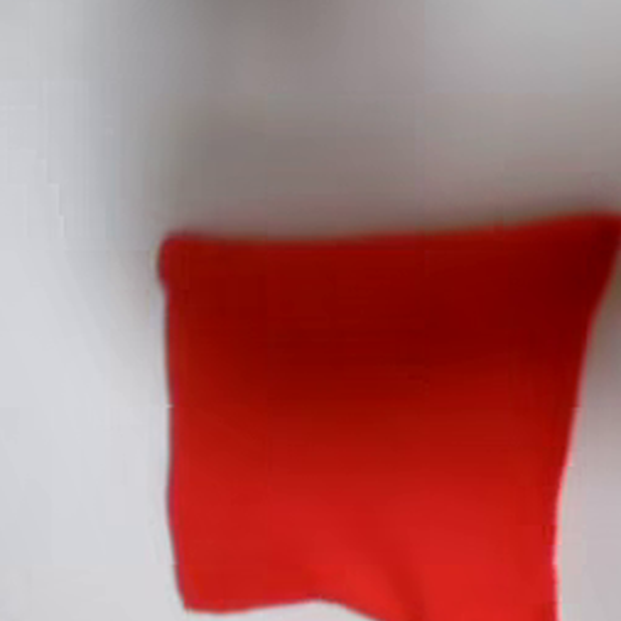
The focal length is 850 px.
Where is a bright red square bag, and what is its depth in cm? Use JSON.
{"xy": [376, 440], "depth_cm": 22.2}
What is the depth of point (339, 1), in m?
0.192
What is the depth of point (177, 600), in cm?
27.5
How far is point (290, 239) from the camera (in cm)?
21.7
